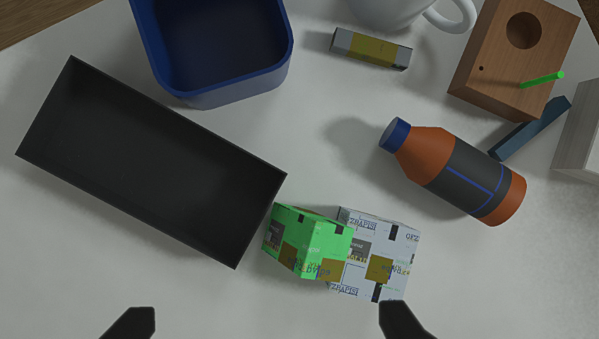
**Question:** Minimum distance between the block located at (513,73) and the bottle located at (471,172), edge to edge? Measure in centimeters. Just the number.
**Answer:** 4

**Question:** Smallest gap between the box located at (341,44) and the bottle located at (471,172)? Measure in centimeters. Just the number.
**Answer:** 5

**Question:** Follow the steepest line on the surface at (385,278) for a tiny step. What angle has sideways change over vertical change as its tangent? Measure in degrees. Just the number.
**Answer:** 90

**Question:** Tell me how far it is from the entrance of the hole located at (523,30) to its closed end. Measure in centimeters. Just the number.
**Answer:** 2

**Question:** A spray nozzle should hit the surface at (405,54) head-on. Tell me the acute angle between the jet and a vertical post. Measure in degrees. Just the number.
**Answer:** 0

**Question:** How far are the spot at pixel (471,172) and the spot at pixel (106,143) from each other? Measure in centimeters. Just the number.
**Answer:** 31

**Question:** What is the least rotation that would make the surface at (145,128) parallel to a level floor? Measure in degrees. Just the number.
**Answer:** 0

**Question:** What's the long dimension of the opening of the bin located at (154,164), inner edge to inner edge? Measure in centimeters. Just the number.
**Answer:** 19

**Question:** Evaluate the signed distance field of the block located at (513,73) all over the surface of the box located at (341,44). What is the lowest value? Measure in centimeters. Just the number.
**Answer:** 5

